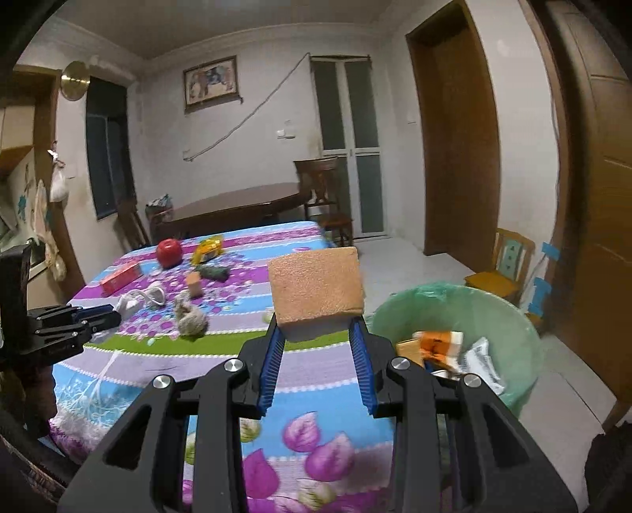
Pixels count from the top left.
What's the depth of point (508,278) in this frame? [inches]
41.3 inches.

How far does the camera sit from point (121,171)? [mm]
1754 millimeters.

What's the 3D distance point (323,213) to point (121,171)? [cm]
223.5 centimeters.

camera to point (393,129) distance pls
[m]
2.229 meters.

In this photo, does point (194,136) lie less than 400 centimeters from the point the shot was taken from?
Yes.

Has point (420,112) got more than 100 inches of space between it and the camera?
No.

